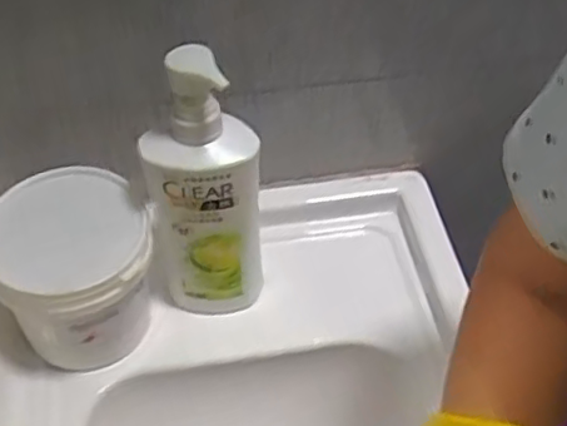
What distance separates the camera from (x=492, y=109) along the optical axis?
0.696m

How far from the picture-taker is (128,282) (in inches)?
21.73

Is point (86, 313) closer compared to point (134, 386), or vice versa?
point (86, 313)

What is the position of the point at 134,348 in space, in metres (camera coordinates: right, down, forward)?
(-0.126, 0.114, 0.633)

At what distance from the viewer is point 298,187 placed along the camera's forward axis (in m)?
0.723

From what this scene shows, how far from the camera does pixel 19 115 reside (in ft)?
2.134

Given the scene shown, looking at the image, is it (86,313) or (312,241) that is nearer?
(86,313)

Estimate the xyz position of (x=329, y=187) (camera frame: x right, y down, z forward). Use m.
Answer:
(0.045, -0.025, 0.726)

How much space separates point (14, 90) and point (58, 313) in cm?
20.6

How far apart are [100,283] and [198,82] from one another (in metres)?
0.162

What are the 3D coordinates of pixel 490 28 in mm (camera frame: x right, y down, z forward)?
(177, -158, 639)

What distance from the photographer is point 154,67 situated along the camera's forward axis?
2.199 ft

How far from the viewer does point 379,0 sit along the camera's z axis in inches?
23.94

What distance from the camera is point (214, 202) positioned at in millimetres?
554

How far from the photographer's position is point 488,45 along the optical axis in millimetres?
653

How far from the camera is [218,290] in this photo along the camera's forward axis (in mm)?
634

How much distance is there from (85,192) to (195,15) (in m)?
0.186

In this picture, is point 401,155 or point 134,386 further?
point 401,155

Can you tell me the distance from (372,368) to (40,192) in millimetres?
317

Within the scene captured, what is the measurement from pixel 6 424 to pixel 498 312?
1.257 feet

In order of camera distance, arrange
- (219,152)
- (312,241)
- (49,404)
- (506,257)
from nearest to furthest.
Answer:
1. (506,257)
2. (219,152)
3. (49,404)
4. (312,241)

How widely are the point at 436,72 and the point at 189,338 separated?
1.047 feet

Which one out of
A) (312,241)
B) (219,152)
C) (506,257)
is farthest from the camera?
(312,241)
